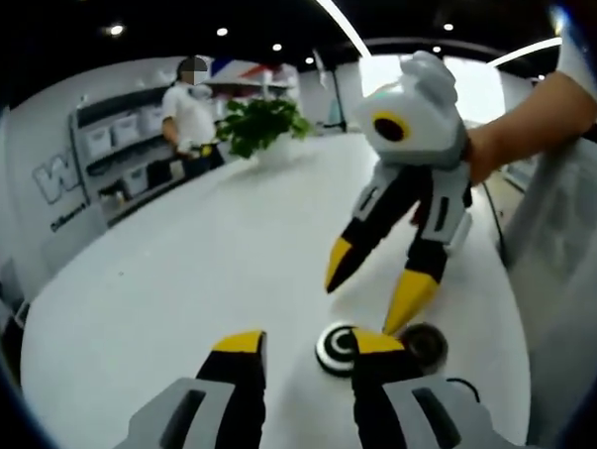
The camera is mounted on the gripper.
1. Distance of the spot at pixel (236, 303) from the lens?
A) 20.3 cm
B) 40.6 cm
A
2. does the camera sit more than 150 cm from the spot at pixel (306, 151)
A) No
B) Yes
A
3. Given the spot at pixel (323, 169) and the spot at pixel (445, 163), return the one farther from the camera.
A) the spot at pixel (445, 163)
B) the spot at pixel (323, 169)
B
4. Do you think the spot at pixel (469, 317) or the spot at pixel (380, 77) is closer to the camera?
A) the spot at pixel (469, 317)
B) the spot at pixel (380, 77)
A
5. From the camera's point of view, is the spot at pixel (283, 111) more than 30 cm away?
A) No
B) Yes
B
